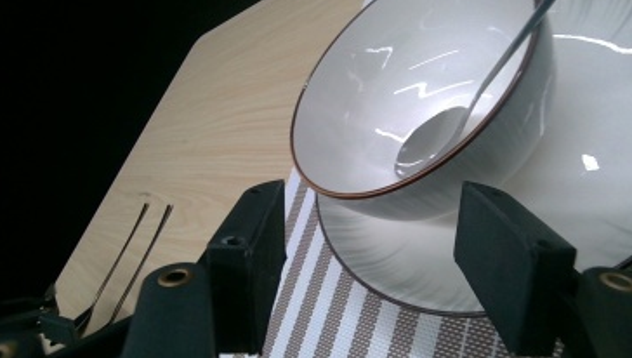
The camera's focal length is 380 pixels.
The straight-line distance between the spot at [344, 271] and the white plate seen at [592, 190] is 12.9cm.
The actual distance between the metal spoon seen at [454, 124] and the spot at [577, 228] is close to 7.1cm.
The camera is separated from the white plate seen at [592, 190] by 14.3cm.
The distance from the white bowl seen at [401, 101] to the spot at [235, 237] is 14.9cm.
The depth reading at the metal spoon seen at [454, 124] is 18.2cm.
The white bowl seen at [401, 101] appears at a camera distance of 19.9cm.
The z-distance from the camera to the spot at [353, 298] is 20.5cm.
